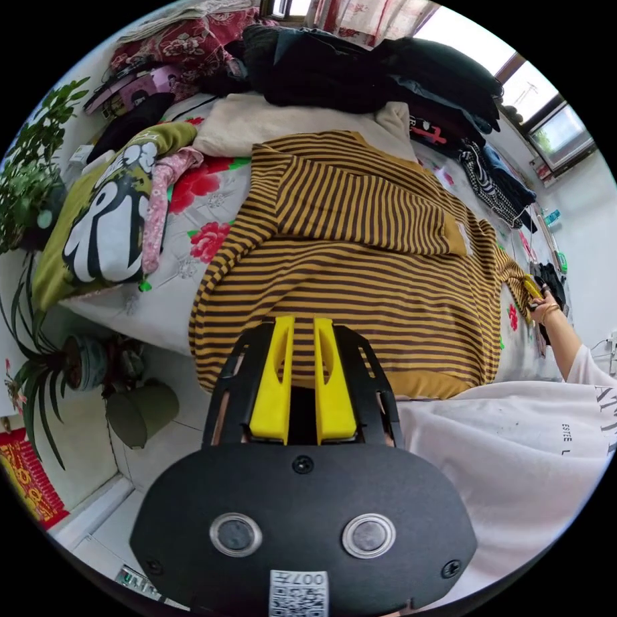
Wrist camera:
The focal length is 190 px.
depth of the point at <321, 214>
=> Depth: 28.9 centimeters.
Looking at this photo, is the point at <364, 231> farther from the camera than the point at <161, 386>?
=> No
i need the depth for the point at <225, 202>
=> Somewhere near 28.2 centimeters.
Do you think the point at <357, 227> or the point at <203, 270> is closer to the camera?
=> The point at <203, 270> is closer to the camera.
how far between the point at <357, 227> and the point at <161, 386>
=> 124.5 centimeters or so.
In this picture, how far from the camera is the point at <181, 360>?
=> Somewhere near 95.9 centimeters.
